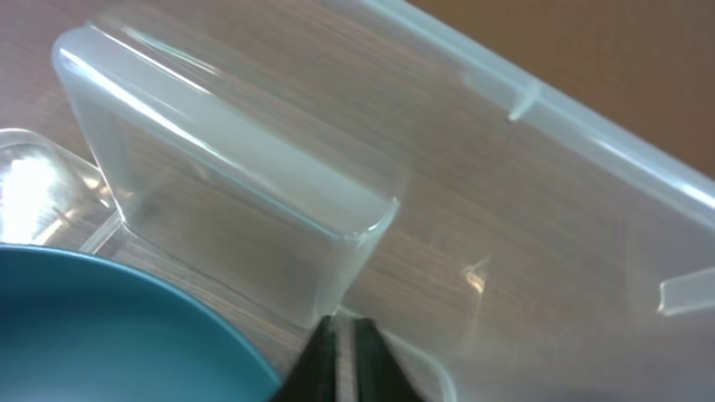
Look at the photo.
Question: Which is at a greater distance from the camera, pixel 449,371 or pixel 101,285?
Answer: pixel 449,371

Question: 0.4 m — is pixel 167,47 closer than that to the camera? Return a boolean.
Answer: true

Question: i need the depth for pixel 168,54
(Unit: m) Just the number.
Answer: 0.214

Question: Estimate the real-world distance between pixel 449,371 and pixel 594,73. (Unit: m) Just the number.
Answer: 0.211

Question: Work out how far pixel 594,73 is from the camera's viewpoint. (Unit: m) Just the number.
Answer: 0.237

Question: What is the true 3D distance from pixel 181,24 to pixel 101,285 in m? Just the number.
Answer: 0.179

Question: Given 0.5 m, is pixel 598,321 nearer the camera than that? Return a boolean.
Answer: true

